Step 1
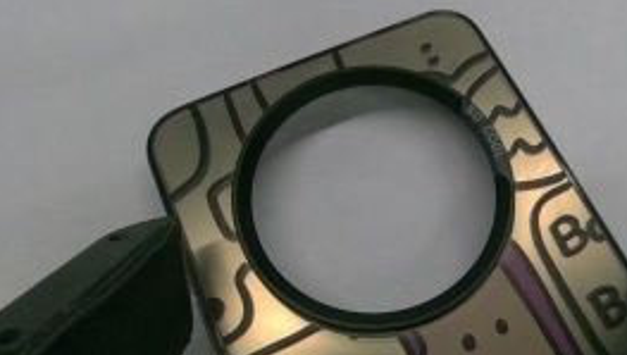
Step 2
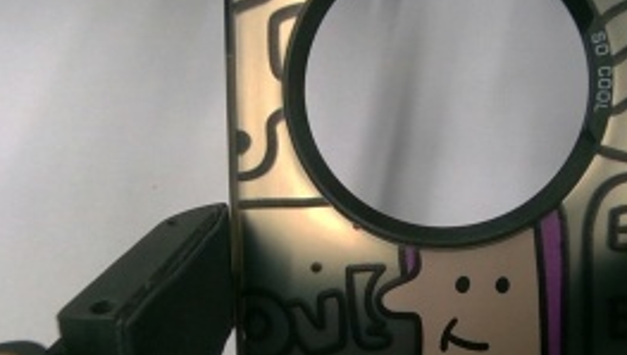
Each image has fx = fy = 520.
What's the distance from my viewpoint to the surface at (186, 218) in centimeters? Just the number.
9.1
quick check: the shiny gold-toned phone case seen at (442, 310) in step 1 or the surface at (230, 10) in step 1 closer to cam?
shiny gold-toned phone case seen at (442, 310) in step 1
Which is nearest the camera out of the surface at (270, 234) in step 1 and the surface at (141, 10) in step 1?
surface at (270, 234) in step 1
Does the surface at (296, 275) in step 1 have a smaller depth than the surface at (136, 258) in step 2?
No
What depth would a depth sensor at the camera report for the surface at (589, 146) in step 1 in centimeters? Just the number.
11.5
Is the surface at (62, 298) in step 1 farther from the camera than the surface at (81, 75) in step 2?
No
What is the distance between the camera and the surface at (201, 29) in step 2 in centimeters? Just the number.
23.9
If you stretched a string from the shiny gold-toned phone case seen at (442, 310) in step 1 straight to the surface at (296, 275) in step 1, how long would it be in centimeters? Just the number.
3.2
